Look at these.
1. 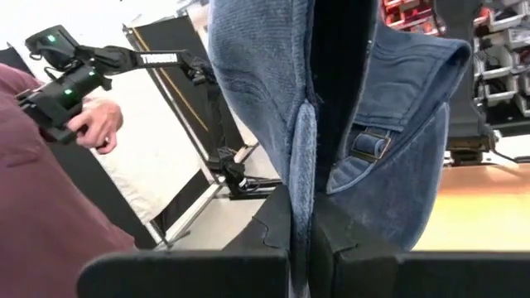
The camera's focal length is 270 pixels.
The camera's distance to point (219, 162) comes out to 79 cm.
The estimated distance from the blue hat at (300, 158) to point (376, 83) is 10 cm.
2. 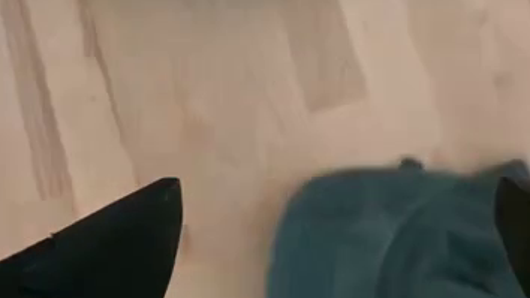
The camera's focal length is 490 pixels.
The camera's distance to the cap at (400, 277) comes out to 32 cm.
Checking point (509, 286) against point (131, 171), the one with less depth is point (509, 286).
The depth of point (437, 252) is 32 cm.
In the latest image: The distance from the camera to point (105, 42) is 39 cm.
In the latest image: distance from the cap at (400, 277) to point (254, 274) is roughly 11 cm
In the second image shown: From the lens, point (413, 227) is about 33 cm away.
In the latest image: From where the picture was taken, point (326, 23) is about 37 cm away.
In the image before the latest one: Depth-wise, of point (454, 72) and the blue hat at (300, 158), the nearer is the blue hat at (300, 158).
